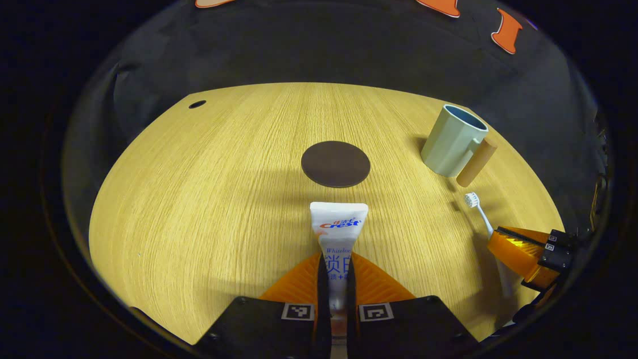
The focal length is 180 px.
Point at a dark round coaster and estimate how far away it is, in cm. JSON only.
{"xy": [334, 162], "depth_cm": 25.1}
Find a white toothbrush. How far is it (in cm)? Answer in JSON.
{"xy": [470, 197], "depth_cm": 18.7}
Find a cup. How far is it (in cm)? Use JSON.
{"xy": [458, 150], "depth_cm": 21.9}
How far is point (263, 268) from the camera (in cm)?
14.4
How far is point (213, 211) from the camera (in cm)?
17.6
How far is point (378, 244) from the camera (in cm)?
17.4
